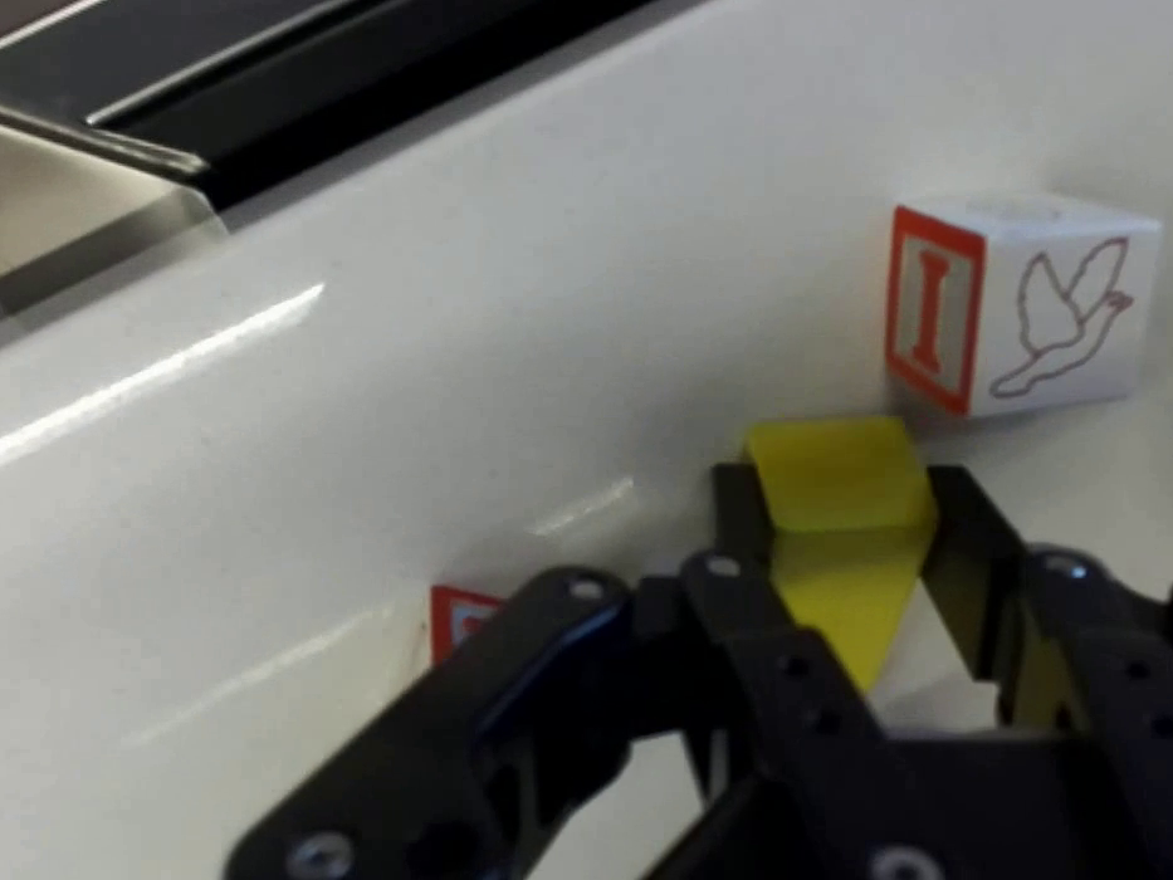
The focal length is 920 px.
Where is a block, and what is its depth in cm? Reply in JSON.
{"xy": [1024, 268], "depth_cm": 13.7}
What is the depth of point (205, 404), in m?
0.145
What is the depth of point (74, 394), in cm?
14.0
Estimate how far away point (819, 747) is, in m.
0.084
